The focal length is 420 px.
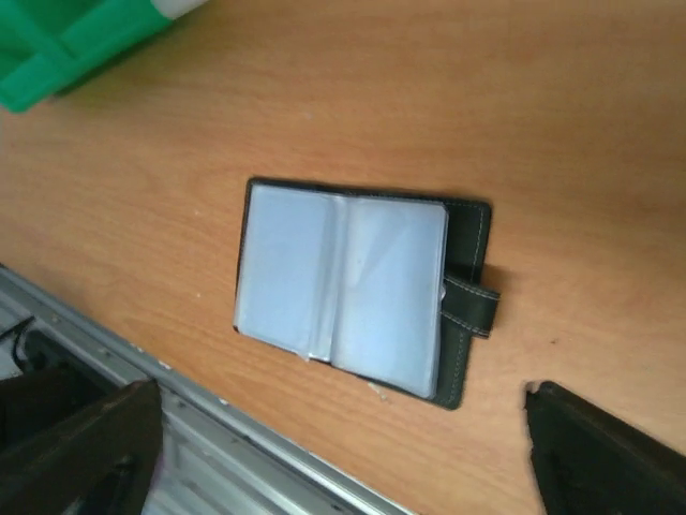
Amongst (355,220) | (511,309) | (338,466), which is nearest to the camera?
(511,309)

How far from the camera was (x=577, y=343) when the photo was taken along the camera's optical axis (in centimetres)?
18.0

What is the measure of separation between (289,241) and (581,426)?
0.642ft

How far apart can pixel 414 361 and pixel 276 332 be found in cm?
9.1

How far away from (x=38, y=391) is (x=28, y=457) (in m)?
0.379

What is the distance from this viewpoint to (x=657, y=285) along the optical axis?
164 millimetres

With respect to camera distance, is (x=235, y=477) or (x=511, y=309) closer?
(x=511, y=309)

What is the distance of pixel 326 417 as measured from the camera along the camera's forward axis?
252 mm

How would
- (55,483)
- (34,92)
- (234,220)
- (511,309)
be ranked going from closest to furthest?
(55,483) < (511,309) < (234,220) < (34,92)

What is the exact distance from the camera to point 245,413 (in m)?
0.288

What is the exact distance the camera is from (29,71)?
0.348m

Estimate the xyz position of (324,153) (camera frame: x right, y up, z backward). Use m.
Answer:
(-0.009, 0.058, -0.246)

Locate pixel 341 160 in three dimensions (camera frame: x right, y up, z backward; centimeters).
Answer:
(0.1, 5.3, -24.0)

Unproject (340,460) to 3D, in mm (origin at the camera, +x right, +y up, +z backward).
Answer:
(0, -122, -248)

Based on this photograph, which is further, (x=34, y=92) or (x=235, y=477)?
(x=34, y=92)

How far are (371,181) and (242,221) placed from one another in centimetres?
9.6

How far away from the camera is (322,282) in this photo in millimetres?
241

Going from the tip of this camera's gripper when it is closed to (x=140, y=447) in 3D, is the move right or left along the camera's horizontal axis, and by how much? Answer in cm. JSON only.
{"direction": "left", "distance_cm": 4.2}

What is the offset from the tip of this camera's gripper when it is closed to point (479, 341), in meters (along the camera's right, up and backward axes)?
(0.066, -0.008, -0.106)

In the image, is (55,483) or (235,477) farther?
(235,477)

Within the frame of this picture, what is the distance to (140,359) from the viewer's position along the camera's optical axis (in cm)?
36.4

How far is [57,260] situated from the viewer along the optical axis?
1.395ft

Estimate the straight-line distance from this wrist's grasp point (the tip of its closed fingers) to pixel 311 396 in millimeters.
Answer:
171

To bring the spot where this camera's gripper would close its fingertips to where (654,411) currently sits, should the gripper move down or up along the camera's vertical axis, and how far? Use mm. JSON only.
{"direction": "down", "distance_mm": 29}

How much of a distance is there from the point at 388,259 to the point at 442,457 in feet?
0.345

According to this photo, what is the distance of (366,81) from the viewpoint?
0.754 ft

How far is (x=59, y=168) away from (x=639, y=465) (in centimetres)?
49.6
